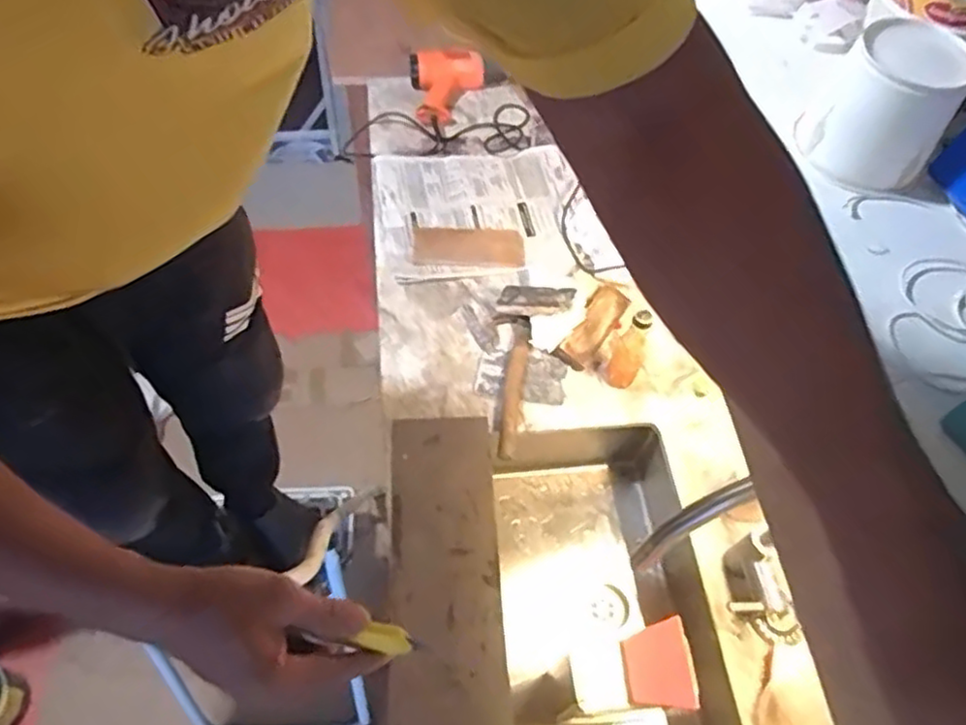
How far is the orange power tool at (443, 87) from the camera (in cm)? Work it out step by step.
Edges: (445, 49), (445, 125)
Real size across the line of sight ≈ 16.7 cm
Size in pixels = 125 − 49 = 76 px
Focal length ≈ 690 px
Distance = focal length × real size / size in pixels = 690 × 16.7 / 76 = 151.6 cm
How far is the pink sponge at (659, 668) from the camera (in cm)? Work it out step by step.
Edges: (673, 615), (673, 709)
Real size across the line of sight ≈ 12.4 cm
Size in pixels = 709 − 615 = 94 px
Distance = focal length × real size / size in pixels = 690 × 12.4 / 94 = 91.0 cm
